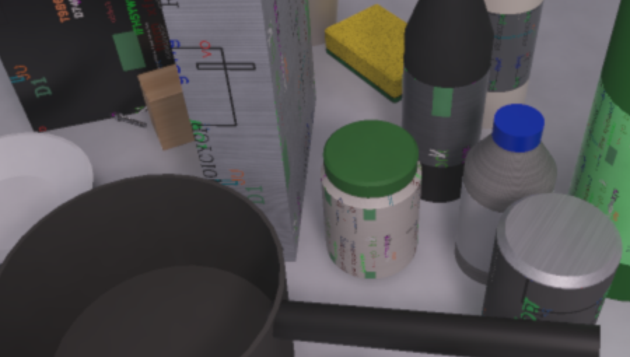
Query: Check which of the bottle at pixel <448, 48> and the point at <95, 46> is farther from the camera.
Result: My answer is the point at <95, 46>.
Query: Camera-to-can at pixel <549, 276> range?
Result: It's about 38 cm away.
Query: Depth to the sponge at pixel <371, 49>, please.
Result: I'd estimate 68 cm.
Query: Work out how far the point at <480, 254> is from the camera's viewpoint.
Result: It's 50 cm away.
